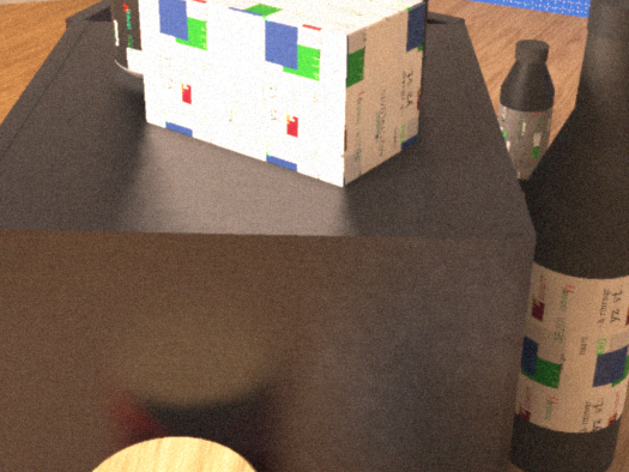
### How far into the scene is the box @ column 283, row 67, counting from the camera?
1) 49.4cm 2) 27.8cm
1)

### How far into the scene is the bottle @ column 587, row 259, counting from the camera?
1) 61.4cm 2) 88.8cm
1)

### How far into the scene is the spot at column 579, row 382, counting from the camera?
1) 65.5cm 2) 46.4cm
1)

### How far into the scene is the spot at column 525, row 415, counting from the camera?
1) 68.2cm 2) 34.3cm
1)

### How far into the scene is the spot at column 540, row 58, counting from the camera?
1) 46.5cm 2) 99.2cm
2)

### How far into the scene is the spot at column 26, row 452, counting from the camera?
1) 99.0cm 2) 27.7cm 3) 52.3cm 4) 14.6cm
3)

